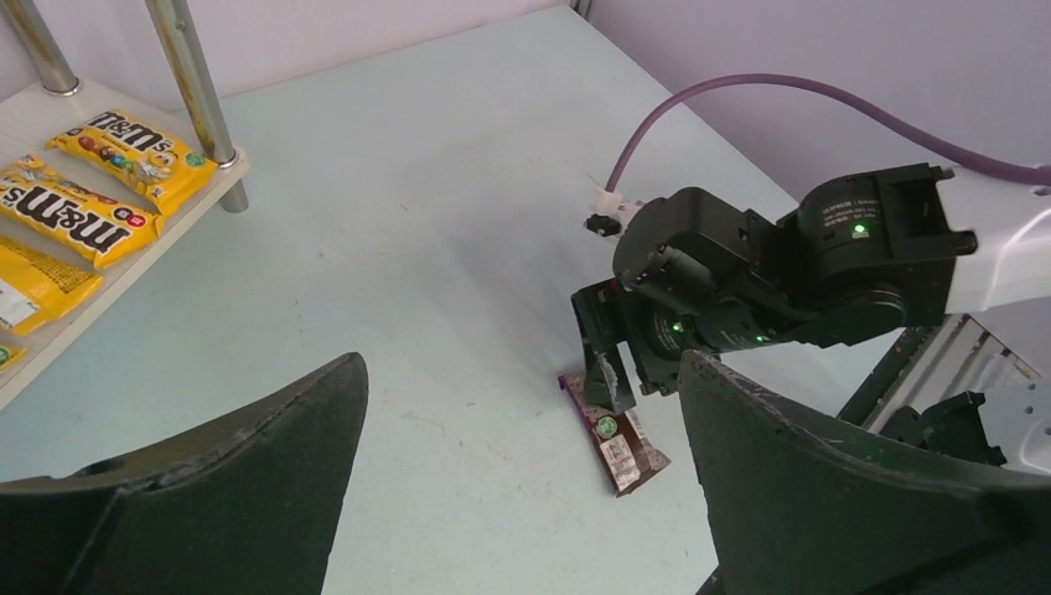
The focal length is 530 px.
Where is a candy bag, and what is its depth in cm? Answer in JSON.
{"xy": [125, 148], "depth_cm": 43.3}
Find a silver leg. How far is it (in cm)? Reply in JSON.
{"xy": [60, 81], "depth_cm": 47.5}
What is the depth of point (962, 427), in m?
0.431
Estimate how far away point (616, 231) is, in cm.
42.2
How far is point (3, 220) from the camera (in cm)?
38.8
